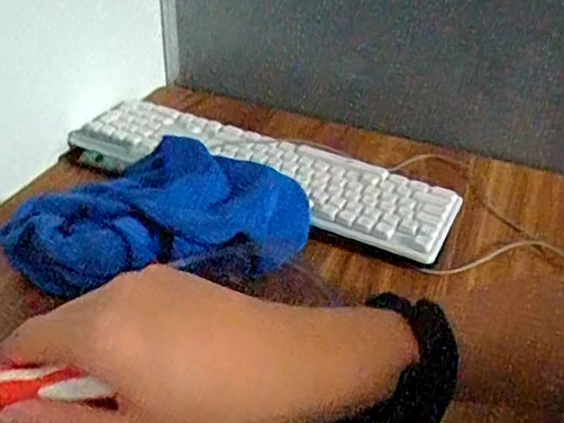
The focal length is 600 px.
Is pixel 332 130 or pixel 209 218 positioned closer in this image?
pixel 209 218

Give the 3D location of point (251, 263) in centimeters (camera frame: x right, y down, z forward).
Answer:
(-2.7, 4.6, 53.3)

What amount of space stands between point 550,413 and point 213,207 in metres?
0.321

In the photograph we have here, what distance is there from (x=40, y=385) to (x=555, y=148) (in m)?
0.651

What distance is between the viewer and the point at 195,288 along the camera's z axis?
10.94 inches

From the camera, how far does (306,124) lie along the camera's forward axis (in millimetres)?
841

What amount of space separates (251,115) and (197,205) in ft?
1.153

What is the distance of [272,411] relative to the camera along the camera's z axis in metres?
0.261

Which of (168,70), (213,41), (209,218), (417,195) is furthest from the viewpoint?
(168,70)

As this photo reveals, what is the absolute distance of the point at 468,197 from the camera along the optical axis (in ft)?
2.206

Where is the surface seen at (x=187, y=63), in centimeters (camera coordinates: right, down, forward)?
(-13.6, -21.4, 86.8)

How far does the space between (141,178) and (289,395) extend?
370 millimetres

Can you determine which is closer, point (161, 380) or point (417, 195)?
point (161, 380)

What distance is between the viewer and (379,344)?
0.287 metres

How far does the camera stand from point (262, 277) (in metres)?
0.532

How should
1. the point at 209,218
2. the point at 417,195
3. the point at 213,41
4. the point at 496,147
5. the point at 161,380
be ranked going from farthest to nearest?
the point at 213,41
the point at 496,147
the point at 417,195
the point at 209,218
the point at 161,380

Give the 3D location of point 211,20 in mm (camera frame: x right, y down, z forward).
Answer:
(-93, -251, 787)

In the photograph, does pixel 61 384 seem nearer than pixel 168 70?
Yes

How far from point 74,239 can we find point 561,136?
546 mm

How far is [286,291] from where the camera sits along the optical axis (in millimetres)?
537

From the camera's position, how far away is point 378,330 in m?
0.294

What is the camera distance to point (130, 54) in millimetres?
899

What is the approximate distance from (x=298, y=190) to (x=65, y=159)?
0.293m
